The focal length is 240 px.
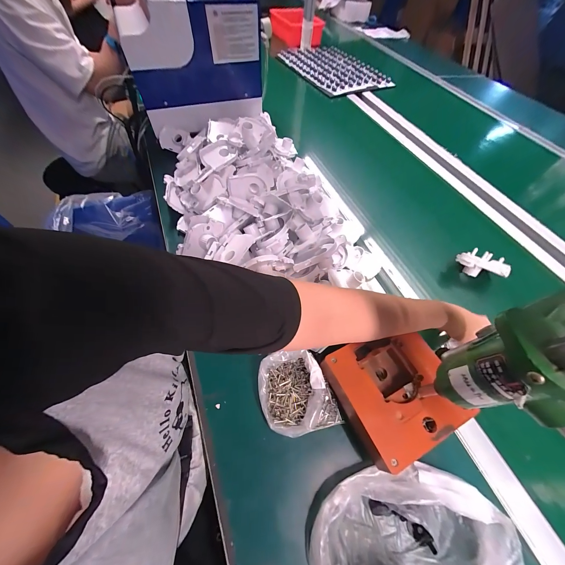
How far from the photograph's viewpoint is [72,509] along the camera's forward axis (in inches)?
6.91

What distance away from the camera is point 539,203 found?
175.4 centimetres

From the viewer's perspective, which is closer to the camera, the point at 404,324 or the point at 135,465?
the point at 135,465

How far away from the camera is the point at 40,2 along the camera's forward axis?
1.880ft

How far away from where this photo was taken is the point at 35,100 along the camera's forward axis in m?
0.694

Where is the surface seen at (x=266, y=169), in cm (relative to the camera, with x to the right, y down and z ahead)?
(-3.4, -24.3, 51.6)

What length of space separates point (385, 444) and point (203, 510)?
15.62 inches

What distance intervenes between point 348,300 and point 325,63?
1.261 metres

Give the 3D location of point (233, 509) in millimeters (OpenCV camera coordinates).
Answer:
(-62, 284, 301)

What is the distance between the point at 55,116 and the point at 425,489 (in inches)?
48.80

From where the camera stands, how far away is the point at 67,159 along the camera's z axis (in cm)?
84.4

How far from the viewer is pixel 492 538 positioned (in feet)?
0.905

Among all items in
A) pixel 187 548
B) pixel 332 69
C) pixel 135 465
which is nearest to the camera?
pixel 135 465

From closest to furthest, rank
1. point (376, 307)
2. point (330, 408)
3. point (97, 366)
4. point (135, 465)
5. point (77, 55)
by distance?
1. point (97, 366)
2. point (135, 465)
3. point (376, 307)
4. point (330, 408)
5. point (77, 55)

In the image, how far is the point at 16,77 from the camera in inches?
25.48

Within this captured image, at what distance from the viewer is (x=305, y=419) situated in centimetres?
33.4

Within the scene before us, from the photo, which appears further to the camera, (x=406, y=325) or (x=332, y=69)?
(x=332, y=69)

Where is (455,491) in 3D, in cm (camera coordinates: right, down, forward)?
(21.2, 25.7, 29.5)

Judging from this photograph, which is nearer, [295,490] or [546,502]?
[295,490]

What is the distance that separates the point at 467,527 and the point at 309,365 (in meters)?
0.265

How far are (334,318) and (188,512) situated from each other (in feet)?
1.119

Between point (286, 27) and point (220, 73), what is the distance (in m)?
0.713

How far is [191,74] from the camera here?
698 mm
